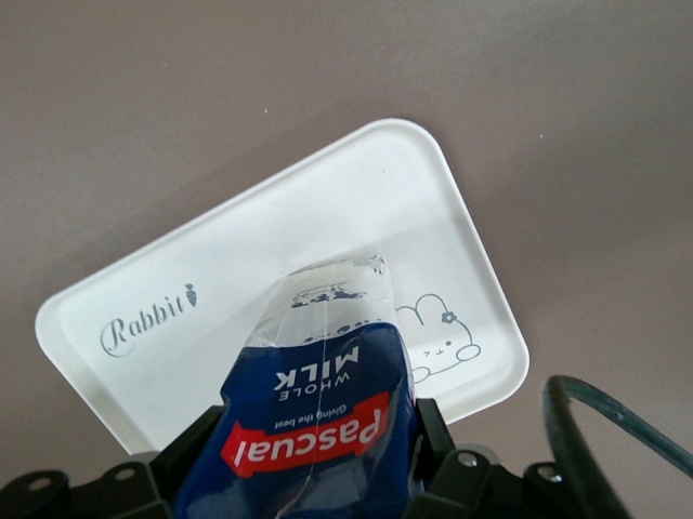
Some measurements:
**Question:** Give the pixel coordinates of the carton.
**Answer:** <321, 410>

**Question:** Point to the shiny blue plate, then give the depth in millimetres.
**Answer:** Shiny blue plate not found

**Question:** Which is at a greater distance from the camera, the surface at <43, 500> or the tray near <217, 280>?
**Answer:** tray near <217, 280>

